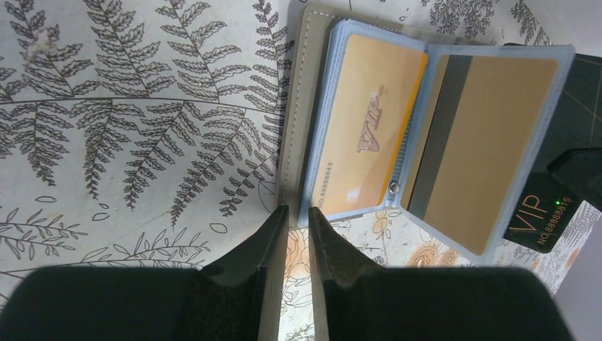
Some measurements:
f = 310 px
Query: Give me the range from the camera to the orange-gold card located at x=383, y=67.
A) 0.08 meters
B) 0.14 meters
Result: B) 0.14 meters
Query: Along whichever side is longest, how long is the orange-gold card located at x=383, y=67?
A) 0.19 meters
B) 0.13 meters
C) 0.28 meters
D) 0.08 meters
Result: D) 0.08 meters
